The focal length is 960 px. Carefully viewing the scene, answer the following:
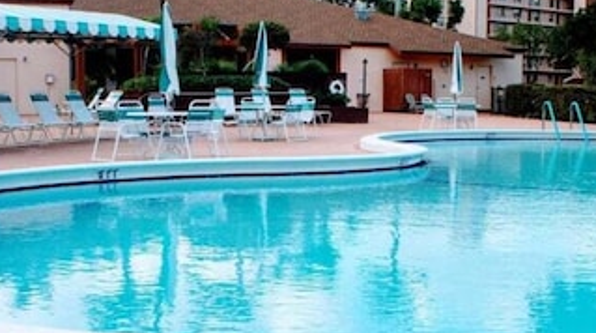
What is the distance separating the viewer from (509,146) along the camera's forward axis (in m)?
19.1

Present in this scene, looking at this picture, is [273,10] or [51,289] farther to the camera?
[273,10]

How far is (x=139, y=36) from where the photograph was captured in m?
19.0

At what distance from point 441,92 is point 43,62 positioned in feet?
43.1

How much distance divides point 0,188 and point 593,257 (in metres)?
6.65

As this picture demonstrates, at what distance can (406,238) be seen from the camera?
27.2ft

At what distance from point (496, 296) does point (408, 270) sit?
94cm

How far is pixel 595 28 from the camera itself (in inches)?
1310

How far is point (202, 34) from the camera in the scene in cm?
2622

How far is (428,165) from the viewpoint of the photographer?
15.1 m

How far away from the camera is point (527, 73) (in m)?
65.1

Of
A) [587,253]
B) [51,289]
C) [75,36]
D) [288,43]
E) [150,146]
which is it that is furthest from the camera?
[288,43]

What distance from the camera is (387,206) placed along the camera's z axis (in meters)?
10.3

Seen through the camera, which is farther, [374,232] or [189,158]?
[189,158]

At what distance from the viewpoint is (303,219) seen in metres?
9.42

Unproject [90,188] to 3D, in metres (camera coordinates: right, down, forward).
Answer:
(-2.51, 0.26, 11.66)

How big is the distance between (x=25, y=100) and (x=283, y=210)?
18.7 metres

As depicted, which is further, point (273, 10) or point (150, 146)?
point (273, 10)

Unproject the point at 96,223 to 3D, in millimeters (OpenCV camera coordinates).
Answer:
(-1923, 546, 9179)

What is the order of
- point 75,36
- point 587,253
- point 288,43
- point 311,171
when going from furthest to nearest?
point 288,43
point 75,36
point 311,171
point 587,253

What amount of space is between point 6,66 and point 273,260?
21.6 meters

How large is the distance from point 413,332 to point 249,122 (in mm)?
13920

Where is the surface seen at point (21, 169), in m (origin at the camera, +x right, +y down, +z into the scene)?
(-3.41, 0.04, 11.93)
